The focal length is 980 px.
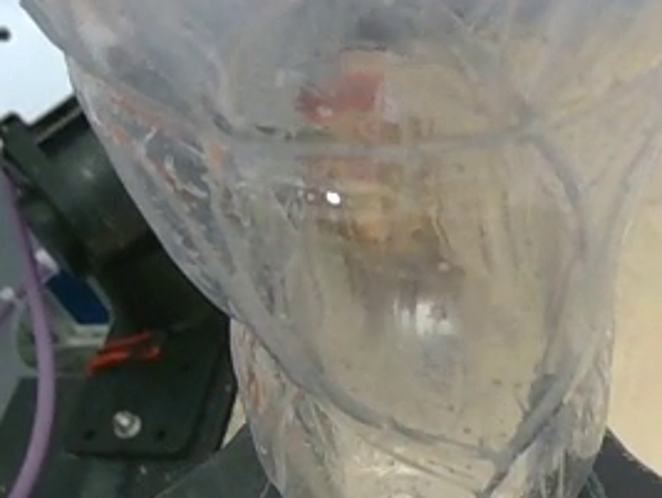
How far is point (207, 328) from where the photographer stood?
0.53m

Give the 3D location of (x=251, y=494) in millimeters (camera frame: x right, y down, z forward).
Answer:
(-8, 24, 97)

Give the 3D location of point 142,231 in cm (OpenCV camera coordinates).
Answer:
(-8.7, -0.8, 46.7)

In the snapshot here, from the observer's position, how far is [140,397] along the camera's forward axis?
0.51 meters

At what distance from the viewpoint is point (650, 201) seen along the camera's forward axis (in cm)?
51.2

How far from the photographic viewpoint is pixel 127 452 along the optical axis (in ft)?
1.60

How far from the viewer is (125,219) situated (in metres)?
0.45

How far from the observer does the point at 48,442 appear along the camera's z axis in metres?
0.50

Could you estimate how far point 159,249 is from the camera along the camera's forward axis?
0.49m

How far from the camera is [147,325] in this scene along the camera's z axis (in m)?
0.53

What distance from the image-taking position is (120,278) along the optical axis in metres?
0.49

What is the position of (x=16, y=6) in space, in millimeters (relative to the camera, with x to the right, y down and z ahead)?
(-135, -105, 442)
